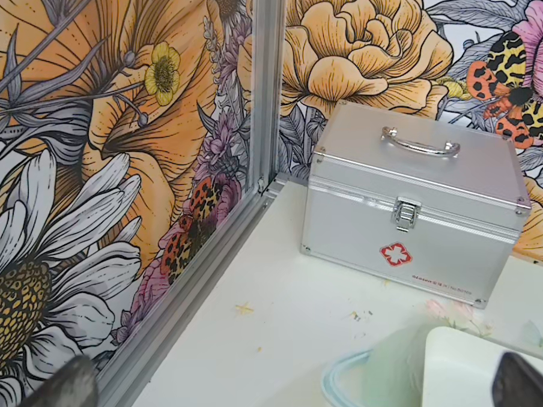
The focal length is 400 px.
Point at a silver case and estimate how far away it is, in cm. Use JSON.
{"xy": [466, 193], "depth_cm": 45.8}
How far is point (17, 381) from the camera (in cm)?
35.4
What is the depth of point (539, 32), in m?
0.50
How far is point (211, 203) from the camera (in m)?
0.62
